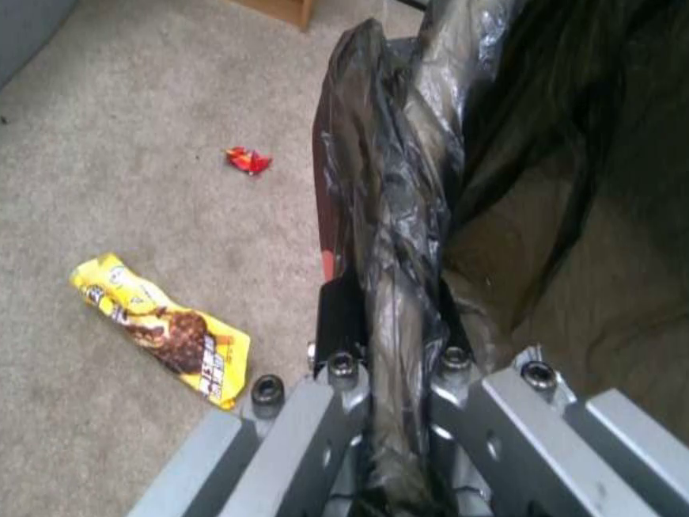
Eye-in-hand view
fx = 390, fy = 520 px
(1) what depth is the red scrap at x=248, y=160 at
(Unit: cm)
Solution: 63.2 cm
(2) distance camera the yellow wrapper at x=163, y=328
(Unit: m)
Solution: 0.436 m
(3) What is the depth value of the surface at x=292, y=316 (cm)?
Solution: 51.0 cm
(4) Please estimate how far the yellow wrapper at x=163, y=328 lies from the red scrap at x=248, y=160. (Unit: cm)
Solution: 26.9 cm
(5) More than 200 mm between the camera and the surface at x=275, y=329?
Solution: yes
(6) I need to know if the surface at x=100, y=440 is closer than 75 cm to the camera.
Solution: yes
